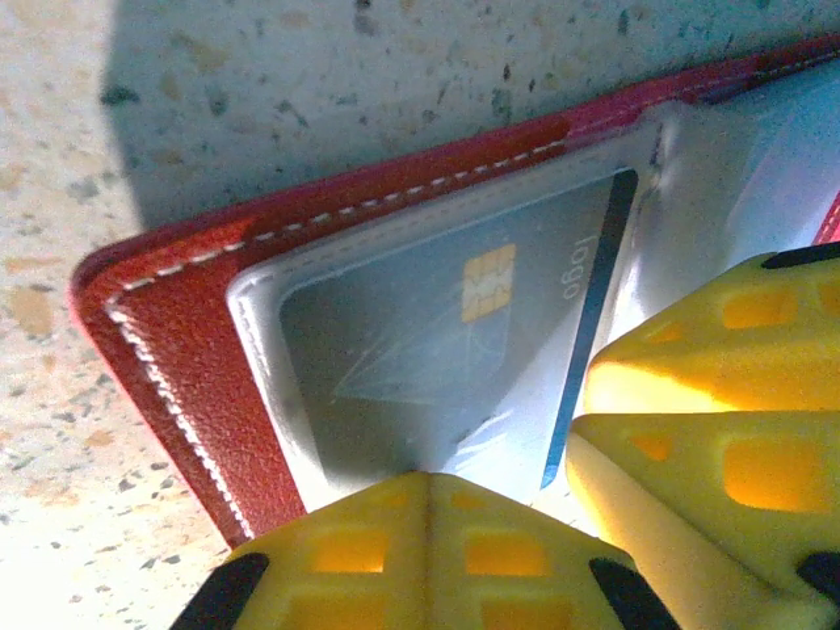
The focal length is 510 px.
(1) Please report the distance between the lens and the dark card at pixel (x=420, y=341). No need to be exact. Spell it out.
Solution: Three inches.
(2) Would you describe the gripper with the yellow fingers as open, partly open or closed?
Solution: Partly open
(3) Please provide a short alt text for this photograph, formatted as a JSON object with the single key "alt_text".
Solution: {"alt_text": "A chip card in a clear plastic sleeve inside a red holder on a speckled surface, with yellow gripper fingers nearby."}
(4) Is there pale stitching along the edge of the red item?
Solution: Yes
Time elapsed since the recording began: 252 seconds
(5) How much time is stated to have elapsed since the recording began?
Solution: 252 seconds
